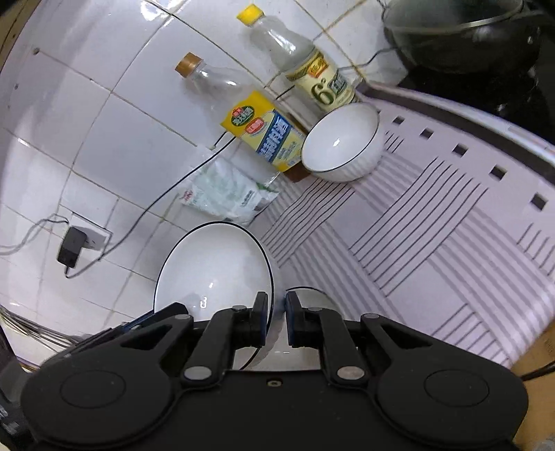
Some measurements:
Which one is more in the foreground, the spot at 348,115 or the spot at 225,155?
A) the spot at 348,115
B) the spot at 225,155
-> A)
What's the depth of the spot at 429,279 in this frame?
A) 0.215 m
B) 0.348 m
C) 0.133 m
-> A)
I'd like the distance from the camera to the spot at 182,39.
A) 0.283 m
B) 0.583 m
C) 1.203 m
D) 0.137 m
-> A)
